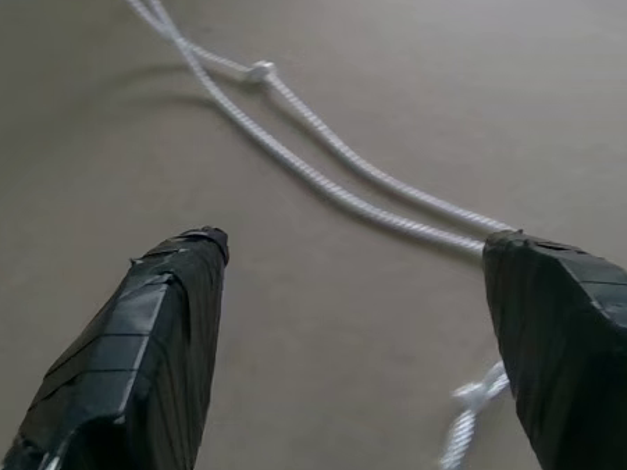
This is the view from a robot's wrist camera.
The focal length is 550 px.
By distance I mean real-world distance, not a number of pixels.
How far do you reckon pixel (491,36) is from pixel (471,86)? 3.7 cm.
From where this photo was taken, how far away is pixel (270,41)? 23.0 cm.
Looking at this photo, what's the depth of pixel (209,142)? 20.0 cm.
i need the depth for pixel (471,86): 22.3 cm.
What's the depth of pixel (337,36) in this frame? 23.6 cm.
